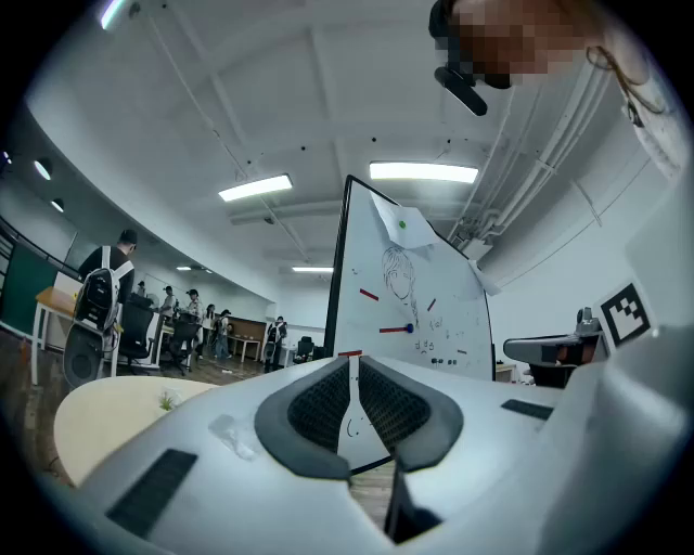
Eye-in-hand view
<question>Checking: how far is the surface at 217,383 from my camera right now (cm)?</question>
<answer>Estimated at 228.3 centimetres.</answer>
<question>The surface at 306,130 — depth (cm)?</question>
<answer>I'd estimate 181.8 centimetres.</answer>
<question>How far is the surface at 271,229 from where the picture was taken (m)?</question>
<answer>Looks like 3.764 metres.</answer>
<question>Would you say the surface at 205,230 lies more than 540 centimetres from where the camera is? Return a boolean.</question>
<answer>false</answer>
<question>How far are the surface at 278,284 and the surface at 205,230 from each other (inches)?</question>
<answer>About 113.7 inches.</answer>
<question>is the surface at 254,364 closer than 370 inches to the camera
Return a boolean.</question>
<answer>true</answer>
